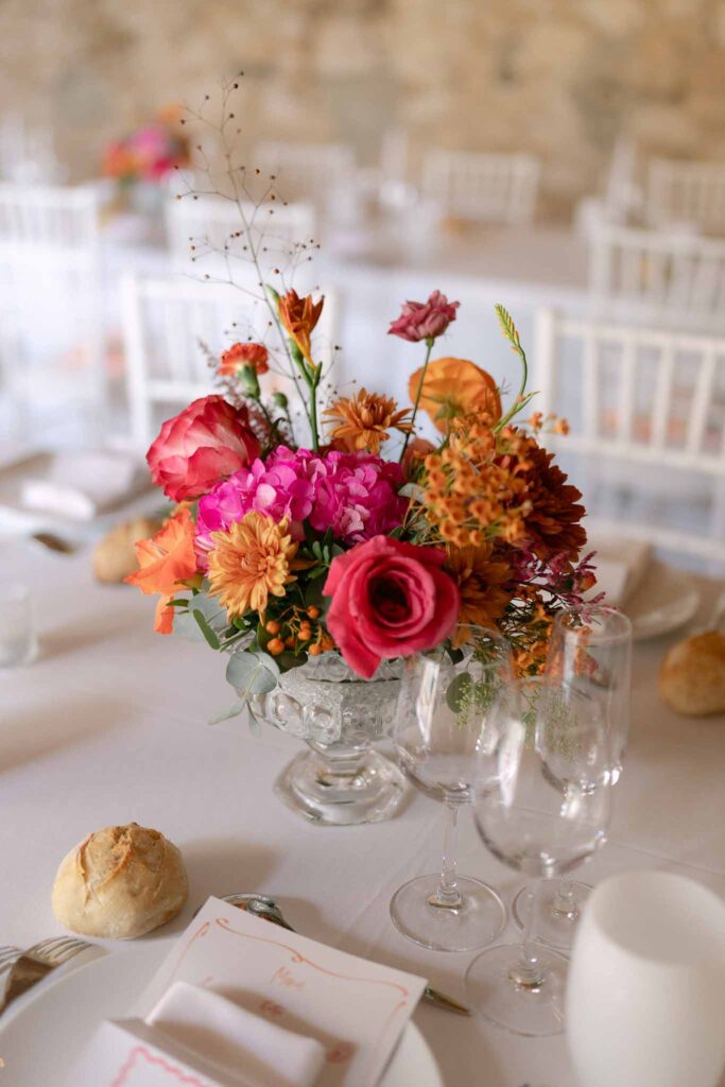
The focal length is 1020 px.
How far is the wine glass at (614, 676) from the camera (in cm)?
71.1
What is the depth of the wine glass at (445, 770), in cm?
73.1
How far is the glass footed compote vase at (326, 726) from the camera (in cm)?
85.3
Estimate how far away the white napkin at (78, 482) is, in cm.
152.9
